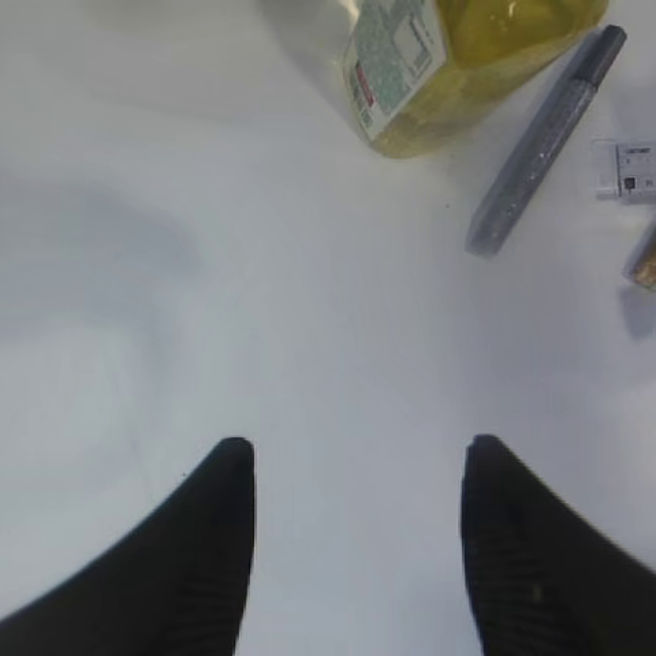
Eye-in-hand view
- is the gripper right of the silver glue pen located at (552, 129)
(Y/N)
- N
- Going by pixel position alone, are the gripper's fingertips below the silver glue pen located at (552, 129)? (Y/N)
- Y
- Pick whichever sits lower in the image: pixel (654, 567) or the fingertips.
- pixel (654, 567)
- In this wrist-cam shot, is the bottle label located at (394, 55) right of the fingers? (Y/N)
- Y
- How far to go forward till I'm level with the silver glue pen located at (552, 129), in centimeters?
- roughly 23.6 cm
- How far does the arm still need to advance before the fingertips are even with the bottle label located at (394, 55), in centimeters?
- roughly 15.1 cm
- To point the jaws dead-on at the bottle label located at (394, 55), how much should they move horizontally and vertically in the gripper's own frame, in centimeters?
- 1.3 cm to the right and 7.0 cm up
